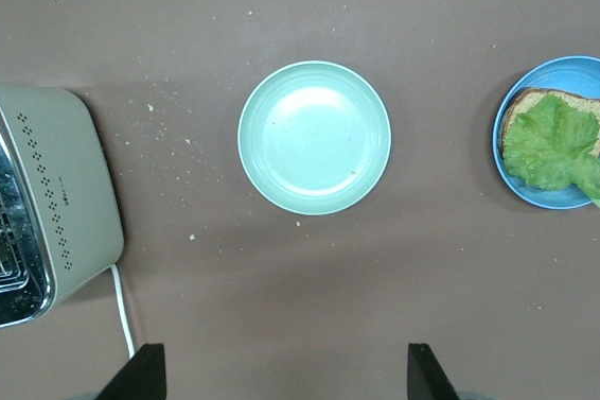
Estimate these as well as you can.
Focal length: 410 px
Query: Please estimate how far the blue plate located at (314, 131) lies ahead of the gripper tips along its pointing axis.
Result: 39.3 cm
Query: up/down in my cam frame to face the toaster
Result: Up
Query: What is the projected distance from the fingertips to the toaster along the approach direction?
Result: 24.5 cm
Query: For the blue plate located at (314, 131), what's the left/right correction for the gripper?
Result: Right by 1.0 cm
